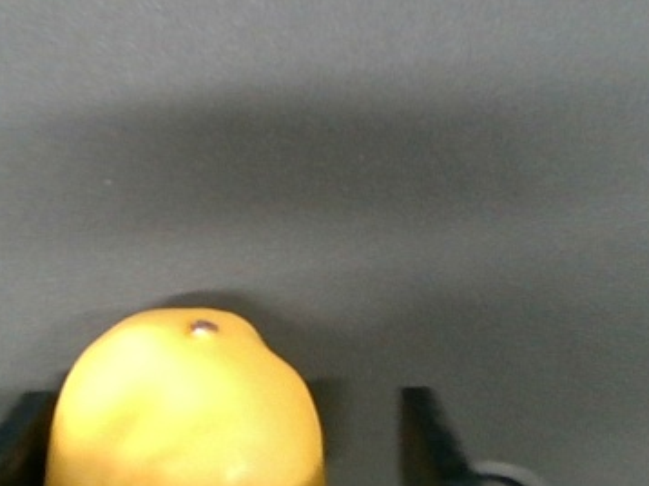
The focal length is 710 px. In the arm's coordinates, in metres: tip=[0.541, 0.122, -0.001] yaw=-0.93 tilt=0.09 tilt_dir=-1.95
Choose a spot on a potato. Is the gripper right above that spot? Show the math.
Potato: pixel (191, 463)
Where the gripper would land: (231, 445)
Error right in the image ~ -0.006 m
Error up in the image ~ 0.019 m (measured parallel to the ground, though from here the point appears below the landing spot)
Image right, in the arm's axes = (cos(yaw), sin(yaw)) = (cos(-0.93), sin(-0.93)) = (0.598, -0.802)
Image up, in the arm's axes = (-sin(yaw), cos(yaw)) = (0.802, 0.598)
Move = error right * image right + error up * image up = -0.006 * (0.598, -0.802) + 0.019 * (0.802, 0.598) = (0.012, 0.016) m
Target = tip + move = (0.541, 0.122) + (0.012, 0.016) = (0.553, 0.138) m
Distance to move = sqrt(0.012**2 + 0.016**2) = 0.02000 m
Lined up (within 0.02 m)? 0.02000 >= 0.02, so no
